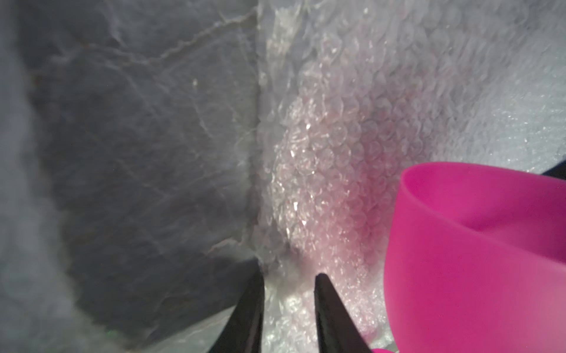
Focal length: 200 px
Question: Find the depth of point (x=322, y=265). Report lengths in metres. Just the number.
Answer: 0.111

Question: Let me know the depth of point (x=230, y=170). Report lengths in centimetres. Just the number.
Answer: 7.1

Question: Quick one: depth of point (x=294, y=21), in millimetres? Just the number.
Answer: 65

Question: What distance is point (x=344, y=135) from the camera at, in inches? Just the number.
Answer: 3.5

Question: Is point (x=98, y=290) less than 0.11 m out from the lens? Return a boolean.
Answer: True

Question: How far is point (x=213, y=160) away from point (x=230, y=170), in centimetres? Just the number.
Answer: 0.7

